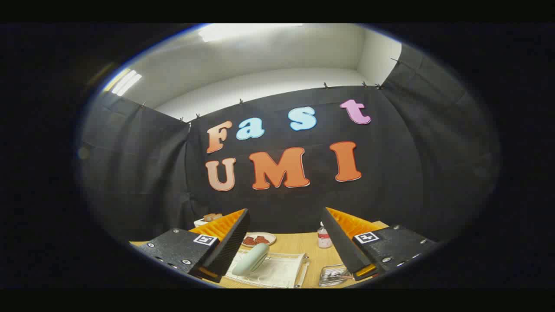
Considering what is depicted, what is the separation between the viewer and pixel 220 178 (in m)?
0.871

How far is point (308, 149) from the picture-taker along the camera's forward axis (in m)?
0.770

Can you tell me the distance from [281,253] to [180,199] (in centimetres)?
88.2

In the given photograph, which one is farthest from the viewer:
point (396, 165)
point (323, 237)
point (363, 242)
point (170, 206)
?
point (170, 206)

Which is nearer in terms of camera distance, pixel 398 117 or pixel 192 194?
pixel 398 117

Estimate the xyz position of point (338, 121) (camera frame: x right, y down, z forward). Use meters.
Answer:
(0.336, -0.277, 0.766)

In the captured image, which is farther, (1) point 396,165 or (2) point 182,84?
(2) point 182,84

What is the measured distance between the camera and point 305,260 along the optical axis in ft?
1.449

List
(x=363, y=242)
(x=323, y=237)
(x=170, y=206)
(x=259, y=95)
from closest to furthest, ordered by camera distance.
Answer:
(x=363, y=242)
(x=323, y=237)
(x=170, y=206)
(x=259, y=95)

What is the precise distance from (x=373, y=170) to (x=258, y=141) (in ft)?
2.326

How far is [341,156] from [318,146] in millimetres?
144

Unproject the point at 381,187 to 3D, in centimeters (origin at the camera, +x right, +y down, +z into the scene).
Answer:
(56.4, 16.6, 64.6)

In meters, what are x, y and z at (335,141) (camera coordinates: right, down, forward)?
(0.302, -0.133, 0.748)

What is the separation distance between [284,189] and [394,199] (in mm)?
675

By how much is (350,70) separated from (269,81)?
949mm

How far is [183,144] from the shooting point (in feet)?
3.268

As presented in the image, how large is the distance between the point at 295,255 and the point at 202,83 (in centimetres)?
196.0

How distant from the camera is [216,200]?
863 millimetres

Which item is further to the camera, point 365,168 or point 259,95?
point 259,95

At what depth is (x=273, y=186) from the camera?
77.5 cm

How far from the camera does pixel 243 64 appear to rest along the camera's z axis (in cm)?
113.5

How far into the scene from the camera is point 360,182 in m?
0.680

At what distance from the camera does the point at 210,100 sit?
1168 mm
